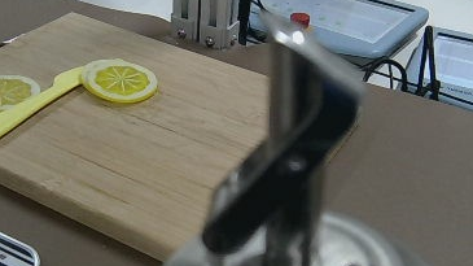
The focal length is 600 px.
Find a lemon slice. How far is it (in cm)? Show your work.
Position in the image: (115, 81)
Opposite edges: (83, 70), (155, 92)
Span in pixels = √((155 - 83)² + (92 - 70)²) = 75 px
Physical span ≈ 6.6 cm
Distance = focal length · physical span / span in pixels = 600 · 6.6 / 75 = 52.8 cm
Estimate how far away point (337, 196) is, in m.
0.445
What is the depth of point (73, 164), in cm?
42.6
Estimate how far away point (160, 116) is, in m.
0.486
